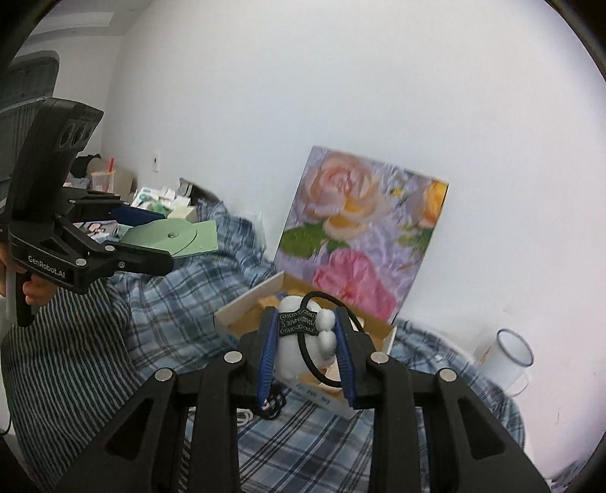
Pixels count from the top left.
Q: Taking depth into account, what's the distance between the spot at pixel (432,226) and the spot at pixel (249,438)?
A: Somewhere around 41.6 cm.
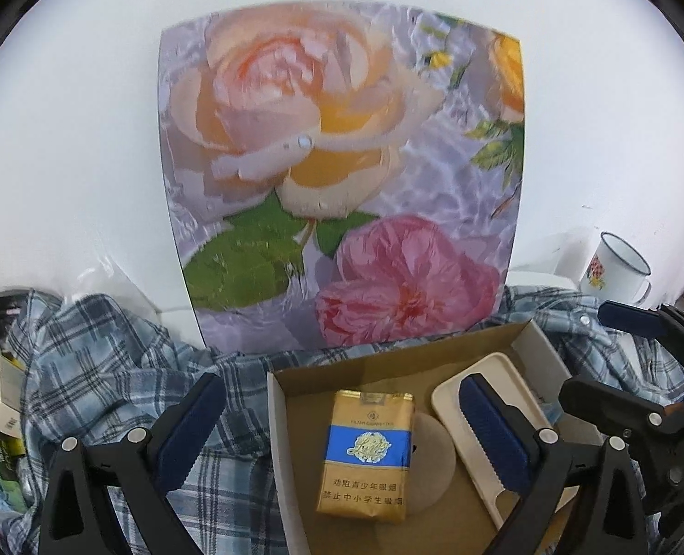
Q: Taking depth into account, what's the distance between the spot at pixel (469,409) and the spot at pixel (203,306)?
A: Somewhere around 21.0 cm.
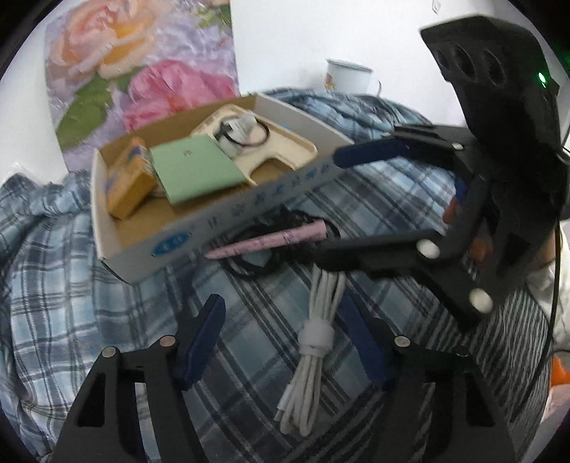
Q: Taking depth into account, what's the distance between the spot at pixel (433,103) and the spot at pixel (472,213)?
A: Somewhere around 136.7 cm.
